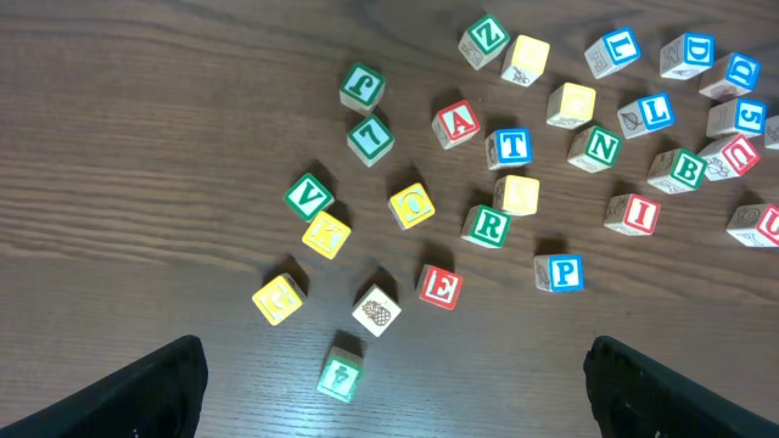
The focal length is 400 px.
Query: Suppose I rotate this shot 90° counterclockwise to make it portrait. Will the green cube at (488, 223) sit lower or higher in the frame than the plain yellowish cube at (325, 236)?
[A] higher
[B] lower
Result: A
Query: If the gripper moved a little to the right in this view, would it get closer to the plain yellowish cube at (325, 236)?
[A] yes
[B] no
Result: B
